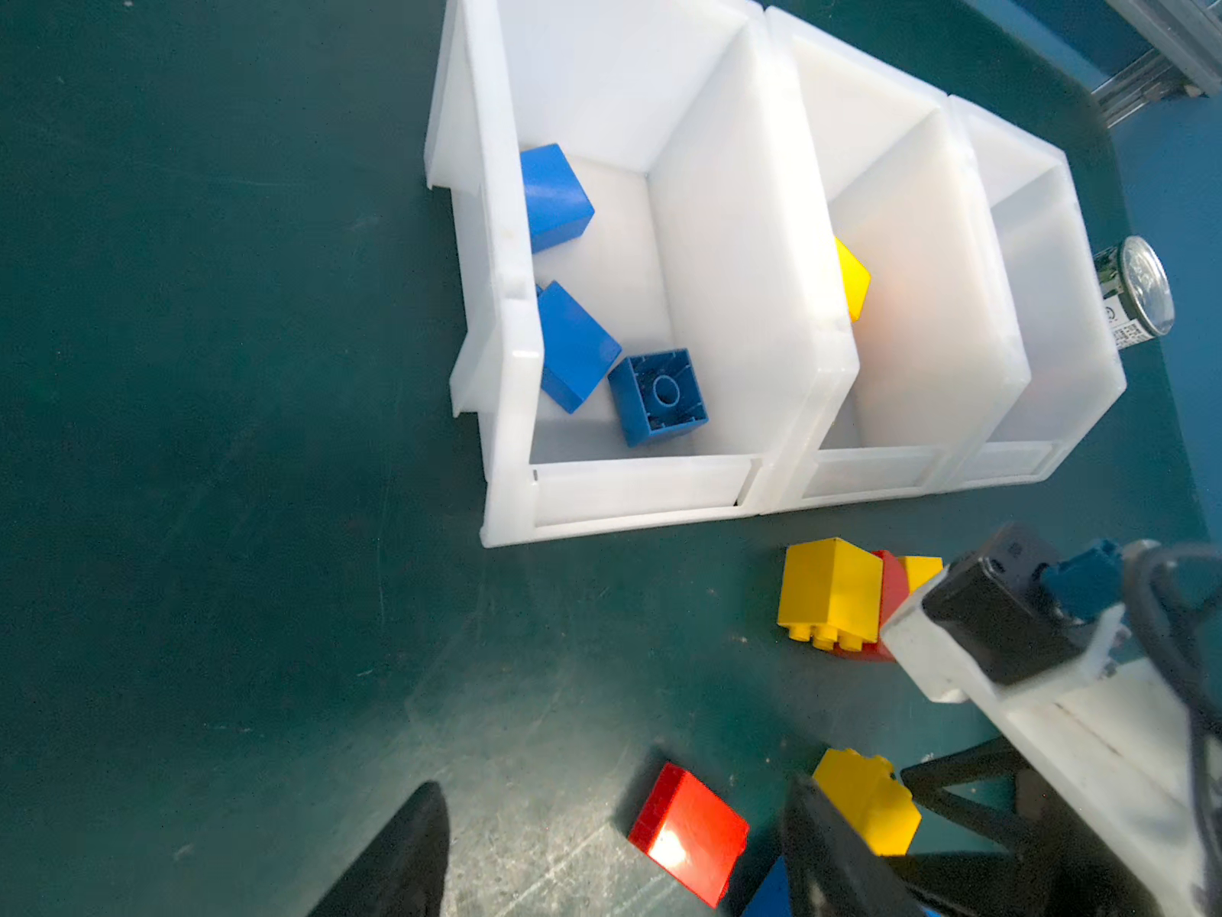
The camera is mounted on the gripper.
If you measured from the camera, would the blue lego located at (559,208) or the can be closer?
blue lego
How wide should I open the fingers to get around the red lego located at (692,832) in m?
0.042
